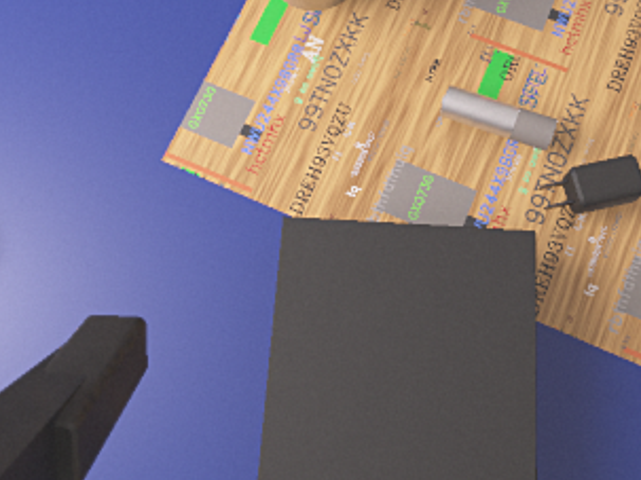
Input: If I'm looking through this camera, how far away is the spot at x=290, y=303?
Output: Close to 420 mm.
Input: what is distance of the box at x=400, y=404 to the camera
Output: 405 mm.
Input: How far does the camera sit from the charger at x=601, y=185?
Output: 445 mm.
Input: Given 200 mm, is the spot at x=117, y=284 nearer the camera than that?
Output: No.
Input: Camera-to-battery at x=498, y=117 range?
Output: The camera is 467 mm from the battery at x=498, y=117.
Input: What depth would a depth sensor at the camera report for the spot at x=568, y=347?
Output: The camera is 457 mm from the spot at x=568, y=347.
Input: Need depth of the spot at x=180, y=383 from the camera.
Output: I'd estimate 471 mm.
